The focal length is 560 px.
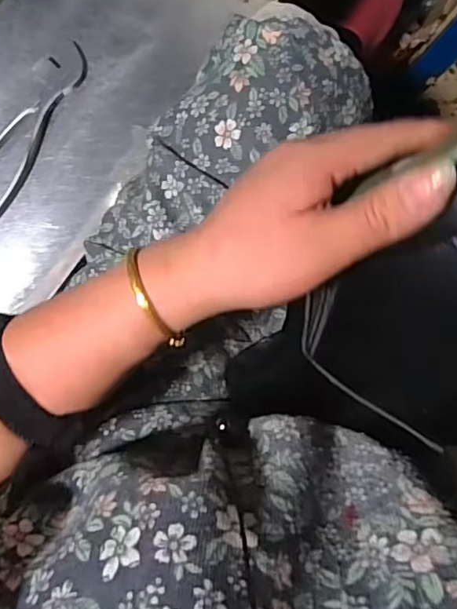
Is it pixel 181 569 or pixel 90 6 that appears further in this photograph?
pixel 90 6

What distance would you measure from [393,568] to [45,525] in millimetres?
166

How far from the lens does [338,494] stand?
301 mm

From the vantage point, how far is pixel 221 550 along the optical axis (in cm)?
23.1

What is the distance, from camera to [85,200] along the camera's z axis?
50.4 centimetres

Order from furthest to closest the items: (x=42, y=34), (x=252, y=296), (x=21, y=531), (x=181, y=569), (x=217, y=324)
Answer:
(x=42, y=34) → (x=217, y=324) → (x=21, y=531) → (x=252, y=296) → (x=181, y=569)

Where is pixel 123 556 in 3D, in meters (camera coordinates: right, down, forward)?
(-0.042, 0.096, 0.228)

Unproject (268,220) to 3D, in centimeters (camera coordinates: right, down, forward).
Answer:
(1.6, -3.7, 23.8)

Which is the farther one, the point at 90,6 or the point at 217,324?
the point at 90,6

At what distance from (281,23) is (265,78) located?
66 millimetres

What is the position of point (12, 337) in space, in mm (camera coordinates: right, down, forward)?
(-115, 16, 290)

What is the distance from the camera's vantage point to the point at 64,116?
0.512 metres

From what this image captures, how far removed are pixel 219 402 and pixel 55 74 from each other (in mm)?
346

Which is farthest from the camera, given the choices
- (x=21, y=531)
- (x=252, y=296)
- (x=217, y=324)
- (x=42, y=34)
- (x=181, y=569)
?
(x=42, y=34)

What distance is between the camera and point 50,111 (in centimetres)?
50.7

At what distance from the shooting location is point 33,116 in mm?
503

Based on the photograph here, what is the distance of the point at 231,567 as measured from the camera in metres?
0.227

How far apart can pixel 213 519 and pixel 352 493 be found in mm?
91

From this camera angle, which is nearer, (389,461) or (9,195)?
(389,461)

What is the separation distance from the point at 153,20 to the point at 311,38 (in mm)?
178

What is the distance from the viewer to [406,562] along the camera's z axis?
0.250 metres

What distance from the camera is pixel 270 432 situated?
316 mm

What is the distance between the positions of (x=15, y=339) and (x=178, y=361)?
0.158 meters
